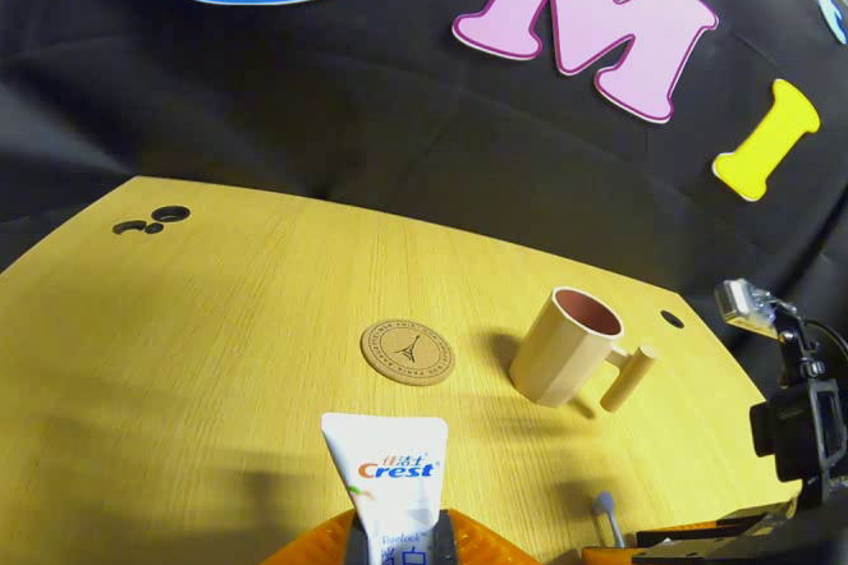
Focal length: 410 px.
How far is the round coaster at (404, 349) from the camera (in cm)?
40.5
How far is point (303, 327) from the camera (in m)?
0.377
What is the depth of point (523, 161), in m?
0.524
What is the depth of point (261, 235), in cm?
47.4
